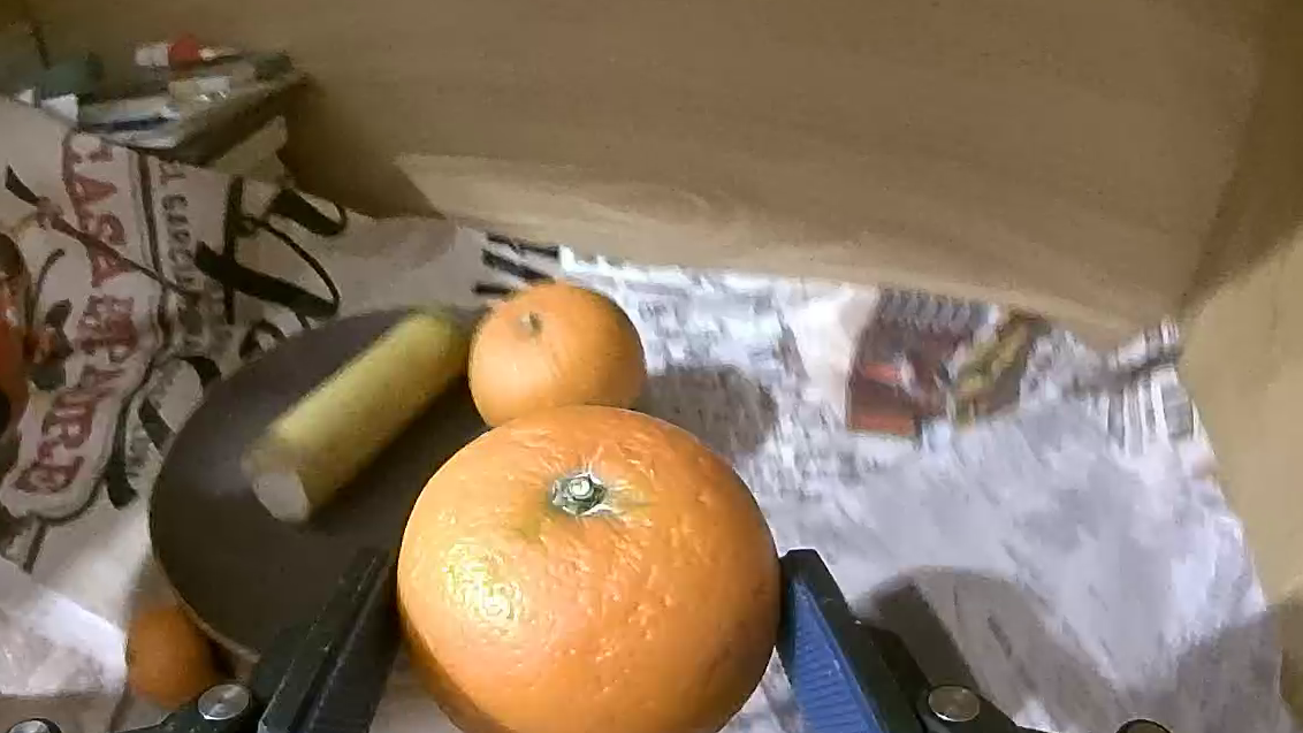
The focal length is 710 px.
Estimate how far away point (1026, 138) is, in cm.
26.6
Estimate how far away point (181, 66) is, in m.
0.350
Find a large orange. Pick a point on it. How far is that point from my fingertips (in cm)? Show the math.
Where the fingertips would meet: pixel (590, 584), depth ≈ 12.9 cm
Large orange: pixel (589, 588), depth ≈ 9.0 cm
Ahead = object depth - fingertip depth = 9.0 - 12.9 = -3.9 cm
Right of the fingertips ≈ 0.0 cm
Down from the fingertips ≈ -1.1 cm
Total distance = √(ahead² + right² + down²) = √((-3.9)² + 0.0² + (-1.1)²) = 4.1 cm
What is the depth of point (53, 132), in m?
0.276
